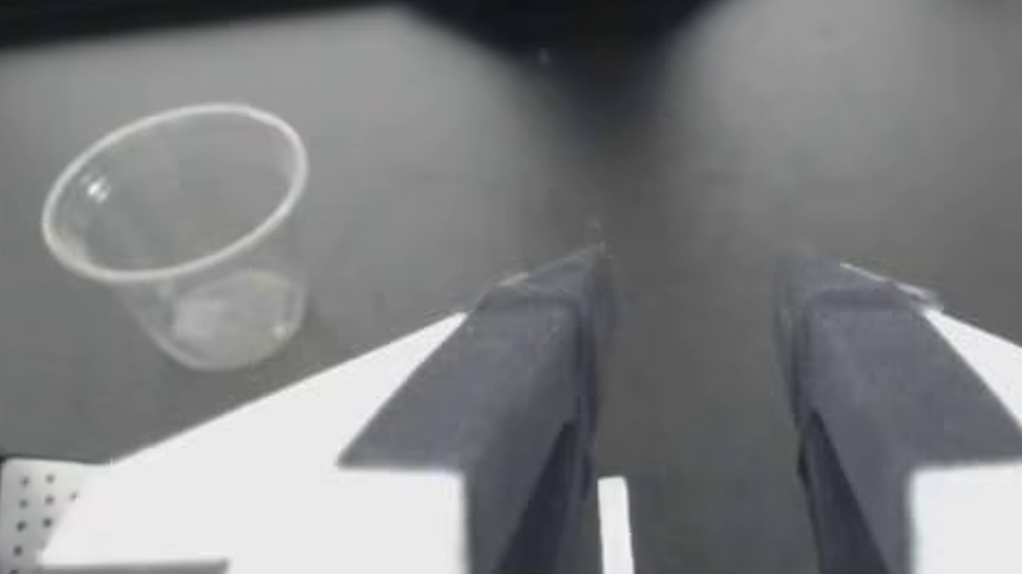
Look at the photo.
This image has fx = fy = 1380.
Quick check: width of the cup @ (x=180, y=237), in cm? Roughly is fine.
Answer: around 8 cm
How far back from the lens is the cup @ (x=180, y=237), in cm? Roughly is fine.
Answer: around 55 cm
